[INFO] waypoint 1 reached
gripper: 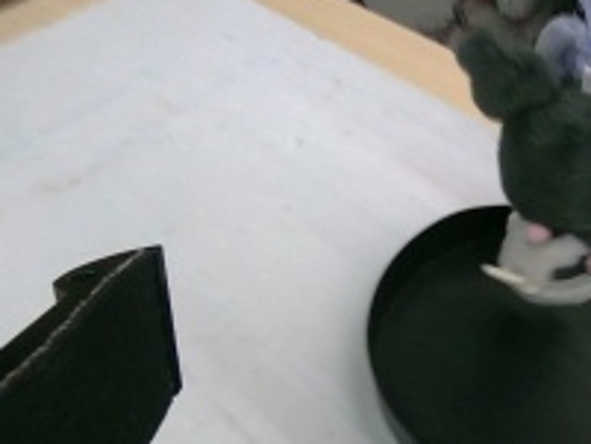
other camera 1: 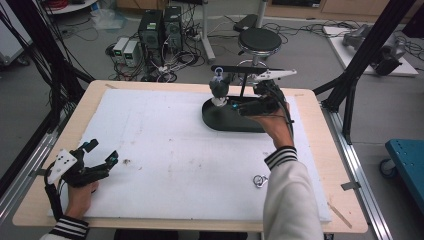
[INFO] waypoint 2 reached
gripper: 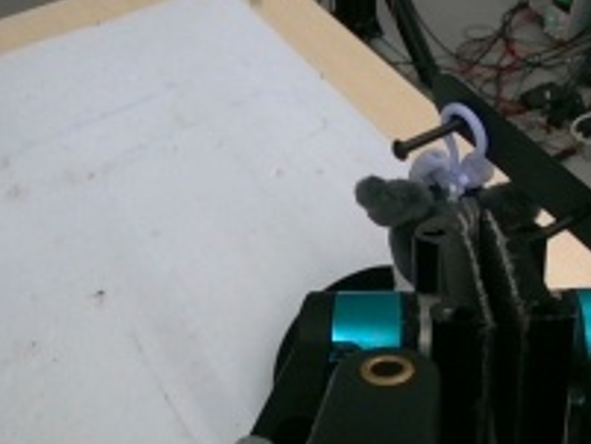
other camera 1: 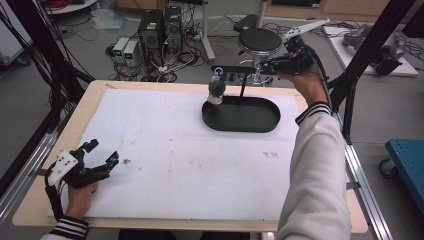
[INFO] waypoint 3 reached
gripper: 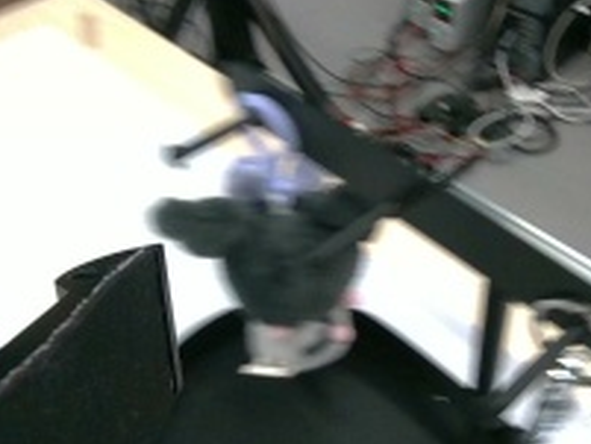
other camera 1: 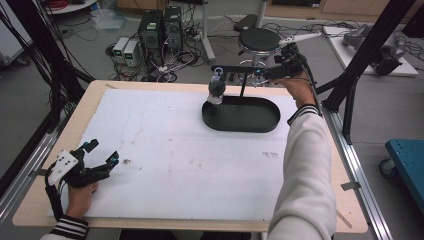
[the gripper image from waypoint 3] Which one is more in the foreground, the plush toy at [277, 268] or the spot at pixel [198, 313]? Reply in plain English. For the plush toy at [277, 268] versus the spot at pixel [198, 313], closer to the camera is the plush toy at [277, 268].
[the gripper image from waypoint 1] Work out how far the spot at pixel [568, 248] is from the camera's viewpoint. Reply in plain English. The distance between the lens and the spot at pixel [568, 248] is 24.5 cm.
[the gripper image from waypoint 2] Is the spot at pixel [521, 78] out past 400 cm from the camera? no
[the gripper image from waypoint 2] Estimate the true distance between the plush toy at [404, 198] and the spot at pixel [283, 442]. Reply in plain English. The plush toy at [404, 198] and the spot at pixel [283, 442] sit about 23.0 cm from each other.
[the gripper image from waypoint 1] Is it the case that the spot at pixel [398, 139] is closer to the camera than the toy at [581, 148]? no
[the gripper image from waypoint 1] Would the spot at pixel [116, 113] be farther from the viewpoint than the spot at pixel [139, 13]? no
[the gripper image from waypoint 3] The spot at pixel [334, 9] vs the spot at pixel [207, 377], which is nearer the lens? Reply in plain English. Looking at the spot at pixel [334, 9] and the spot at pixel [207, 377], the camera sits closer to the spot at pixel [207, 377].
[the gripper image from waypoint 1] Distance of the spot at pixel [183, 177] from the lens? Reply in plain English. The depth at the spot at pixel [183, 177] is 42.2 cm.
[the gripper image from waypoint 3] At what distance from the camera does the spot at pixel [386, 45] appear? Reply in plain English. By my estimate, the spot at pixel [386, 45] is 171.7 cm from the camera.
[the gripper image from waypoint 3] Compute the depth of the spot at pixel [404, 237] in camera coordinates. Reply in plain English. The depth of the spot at pixel [404, 237] is 42.1 cm.
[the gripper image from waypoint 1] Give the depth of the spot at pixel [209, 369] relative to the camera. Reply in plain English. The distance from the camera to the spot at pixel [209, 369] is 32.6 cm.
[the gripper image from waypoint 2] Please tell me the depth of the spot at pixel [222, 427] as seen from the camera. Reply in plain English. The depth at the spot at pixel [222, 427] is 38.6 cm.
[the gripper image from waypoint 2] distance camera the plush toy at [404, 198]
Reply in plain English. The plush toy at [404, 198] appears at a camera distance of 29.5 cm.
